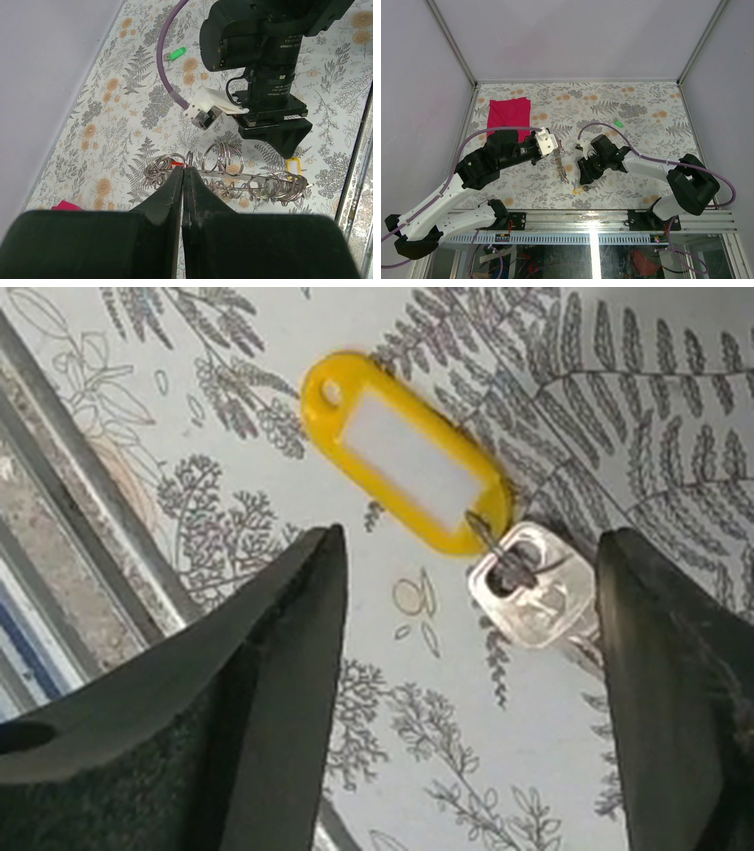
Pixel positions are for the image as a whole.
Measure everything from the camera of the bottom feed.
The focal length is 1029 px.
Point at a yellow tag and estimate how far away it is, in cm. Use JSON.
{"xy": [404, 455], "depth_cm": 19.2}
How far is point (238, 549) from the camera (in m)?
0.224
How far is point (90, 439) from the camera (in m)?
0.238
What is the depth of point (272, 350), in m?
0.203
